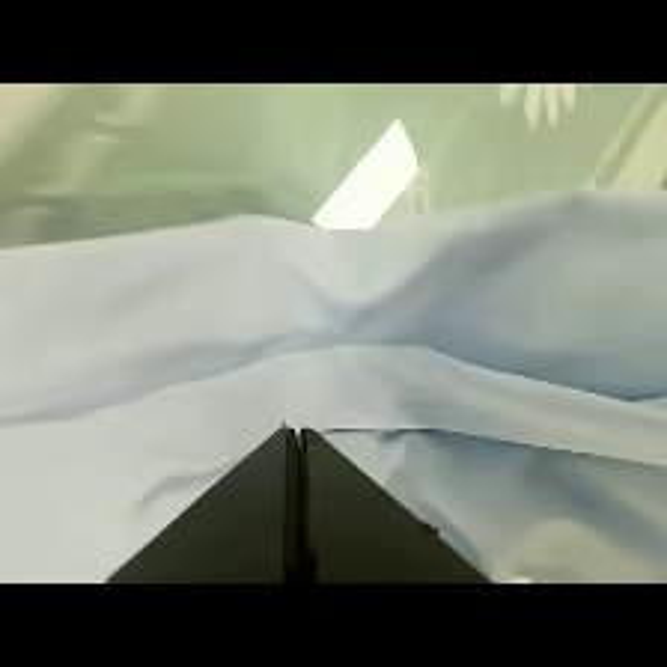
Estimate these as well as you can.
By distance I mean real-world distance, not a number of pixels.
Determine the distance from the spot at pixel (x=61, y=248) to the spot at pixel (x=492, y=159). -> The distance is about 24.2 centimeters.
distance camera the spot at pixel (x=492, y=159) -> Approximately 38.6 centimeters.
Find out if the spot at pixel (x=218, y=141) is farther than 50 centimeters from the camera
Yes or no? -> no
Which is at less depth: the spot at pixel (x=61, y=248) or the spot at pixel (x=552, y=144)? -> The nearer one is the spot at pixel (x=61, y=248).
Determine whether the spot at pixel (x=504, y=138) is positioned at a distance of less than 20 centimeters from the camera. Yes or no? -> no
